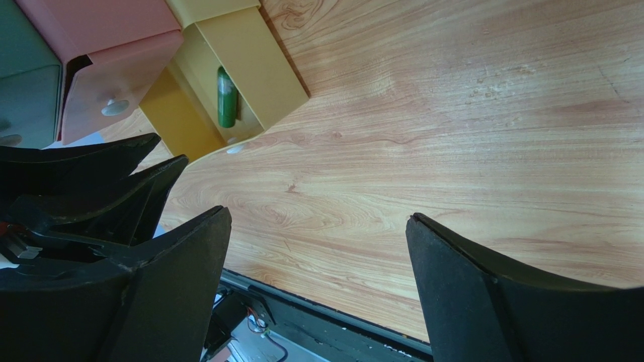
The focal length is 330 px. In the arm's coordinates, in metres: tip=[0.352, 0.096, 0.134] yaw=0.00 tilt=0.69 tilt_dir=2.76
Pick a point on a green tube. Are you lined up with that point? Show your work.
Green tube: pixel (227, 91)
Spot straight below the gripper: (422, 121)
Offset right in the image ≈ -0.181 m
Offset up in the image ≈ -0.012 m, after correcting for the viewing angle (in raw pixels, the point is above the landing spot)
Image right, in the arm's axes = (cos(yaw), sin(yaw)) = (cos(0.00), sin(0.00)) = (1.000, 0.000)
Image up, in the arm's axes = (-sin(yaw), cos(yaw)) = (0.000, 1.000)
Move = offset right × image right + offset up × image up = -0.181 × (1.000, 0.000) + (-0.012) × (0.000, 1.000) = (-0.181, -0.012) m
New position = tip + move = (0.352, 0.096) + (-0.181, -0.012) = (0.171, 0.084) m
Distance to move = √((-0.181)² + (-0.012)²) = 0.181 m
Lined up (within 0.02 m)? 0.181 ≥ 0.02, so no
